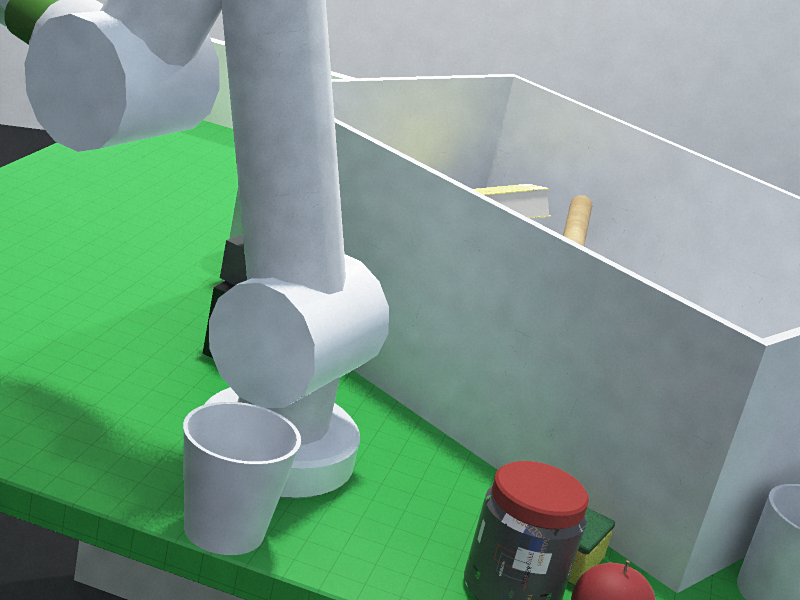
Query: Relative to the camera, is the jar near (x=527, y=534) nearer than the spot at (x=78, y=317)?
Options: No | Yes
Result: Yes
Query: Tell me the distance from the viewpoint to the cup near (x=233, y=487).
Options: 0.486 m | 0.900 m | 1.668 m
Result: 0.900 m
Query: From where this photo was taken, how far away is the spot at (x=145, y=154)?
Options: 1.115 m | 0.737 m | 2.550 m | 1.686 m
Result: 1.686 m
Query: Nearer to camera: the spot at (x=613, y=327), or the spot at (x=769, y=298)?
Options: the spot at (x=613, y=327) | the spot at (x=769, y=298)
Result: the spot at (x=613, y=327)
